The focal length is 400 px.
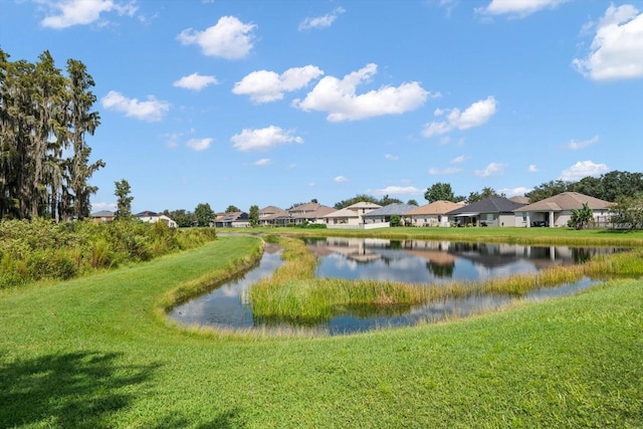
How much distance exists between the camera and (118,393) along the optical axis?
5.74 m

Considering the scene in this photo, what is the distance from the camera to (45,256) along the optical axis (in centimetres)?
1675

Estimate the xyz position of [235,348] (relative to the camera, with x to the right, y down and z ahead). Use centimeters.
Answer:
(-183, 285, 843)

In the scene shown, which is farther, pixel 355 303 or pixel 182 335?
pixel 355 303

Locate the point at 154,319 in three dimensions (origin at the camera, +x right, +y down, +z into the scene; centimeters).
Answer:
(-516, 326, 1220)

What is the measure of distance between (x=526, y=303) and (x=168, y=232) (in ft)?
94.3

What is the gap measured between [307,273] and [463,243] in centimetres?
2748

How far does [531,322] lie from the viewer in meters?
7.92

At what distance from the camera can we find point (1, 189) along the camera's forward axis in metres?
26.7

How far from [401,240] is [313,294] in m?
38.8

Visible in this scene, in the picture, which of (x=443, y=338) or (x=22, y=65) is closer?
(x=443, y=338)

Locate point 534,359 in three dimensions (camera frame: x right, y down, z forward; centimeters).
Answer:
(323, 219, 598)

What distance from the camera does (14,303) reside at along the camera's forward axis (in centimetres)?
1176

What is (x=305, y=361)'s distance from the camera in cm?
686

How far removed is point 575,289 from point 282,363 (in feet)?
49.8

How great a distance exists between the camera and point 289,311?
1473 centimetres

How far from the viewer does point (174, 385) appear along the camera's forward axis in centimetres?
604

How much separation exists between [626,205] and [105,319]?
49.3m

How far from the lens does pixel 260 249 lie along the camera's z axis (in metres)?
39.0

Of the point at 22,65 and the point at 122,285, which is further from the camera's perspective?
the point at 22,65

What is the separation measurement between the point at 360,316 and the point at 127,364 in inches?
344

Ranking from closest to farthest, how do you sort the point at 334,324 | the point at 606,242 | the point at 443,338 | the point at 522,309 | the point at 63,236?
the point at 443,338, the point at 522,309, the point at 334,324, the point at 63,236, the point at 606,242

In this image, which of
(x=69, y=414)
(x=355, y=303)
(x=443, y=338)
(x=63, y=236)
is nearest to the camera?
(x=69, y=414)
